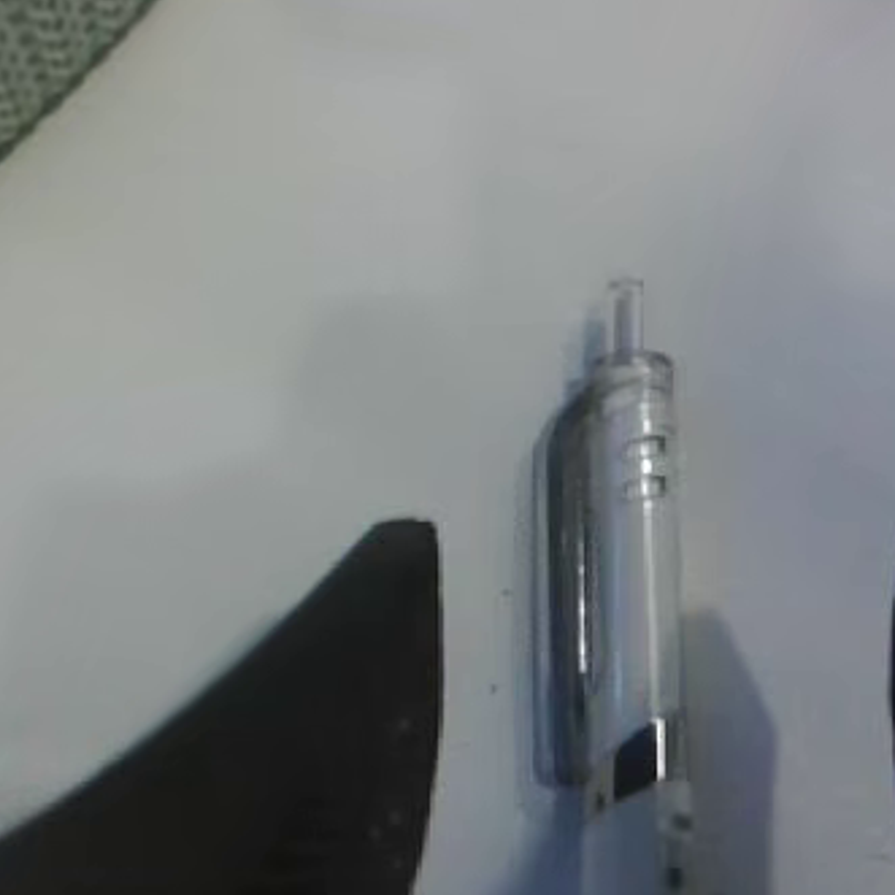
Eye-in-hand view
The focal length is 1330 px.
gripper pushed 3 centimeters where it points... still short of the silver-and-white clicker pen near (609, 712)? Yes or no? No.
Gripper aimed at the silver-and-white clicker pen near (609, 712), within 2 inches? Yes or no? Yes.
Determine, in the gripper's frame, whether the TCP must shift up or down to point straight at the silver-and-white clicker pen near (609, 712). Down.
